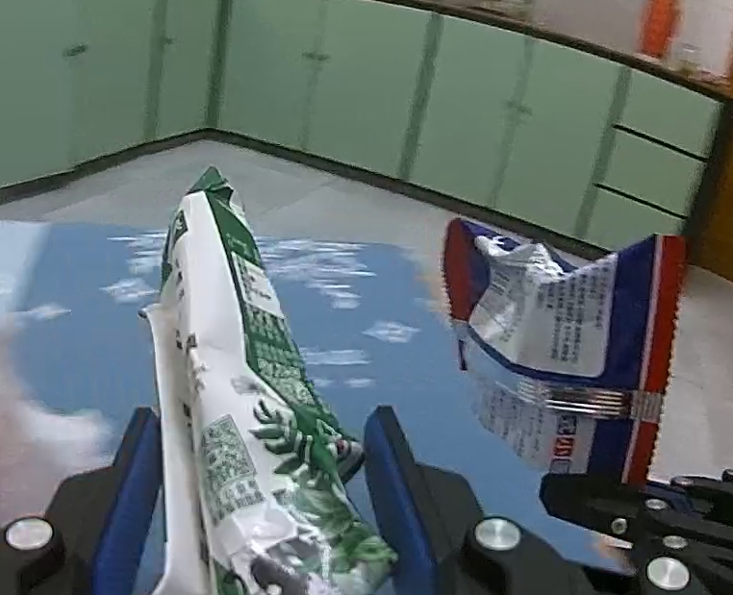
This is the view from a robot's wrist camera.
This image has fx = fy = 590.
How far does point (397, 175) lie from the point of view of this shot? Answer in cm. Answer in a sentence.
The distance between the lens and point (397, 175) is 238.3 centimetres.
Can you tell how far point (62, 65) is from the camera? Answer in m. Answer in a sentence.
The range from the camera to point (62, 65) is 1.633 metres.
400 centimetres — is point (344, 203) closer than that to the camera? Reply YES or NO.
YES.
